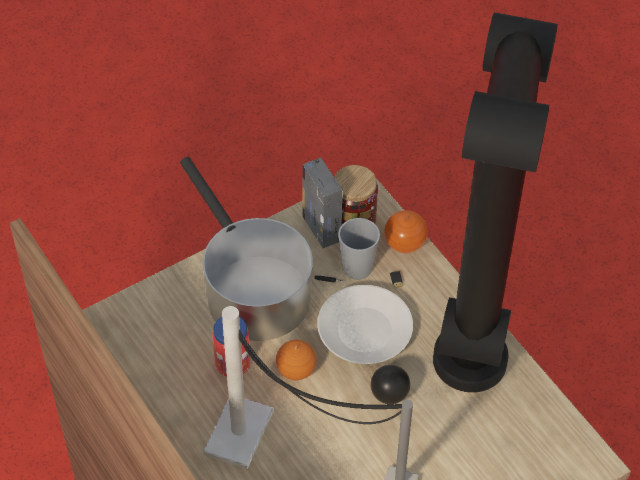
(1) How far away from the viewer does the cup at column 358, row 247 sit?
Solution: 2.86 m.
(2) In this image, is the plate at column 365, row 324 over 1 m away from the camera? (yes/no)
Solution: yes
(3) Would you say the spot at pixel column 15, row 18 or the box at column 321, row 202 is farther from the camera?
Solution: The spot at pixel column 15, row 18 is the more distant one.
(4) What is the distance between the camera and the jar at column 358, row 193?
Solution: The depth is 2.83 m.
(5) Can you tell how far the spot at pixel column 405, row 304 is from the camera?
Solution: Around 2.79 m.
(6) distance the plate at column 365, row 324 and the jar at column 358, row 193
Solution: It comes to 0.25 m.
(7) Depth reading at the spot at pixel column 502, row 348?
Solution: Its depth is about 2.61 m.
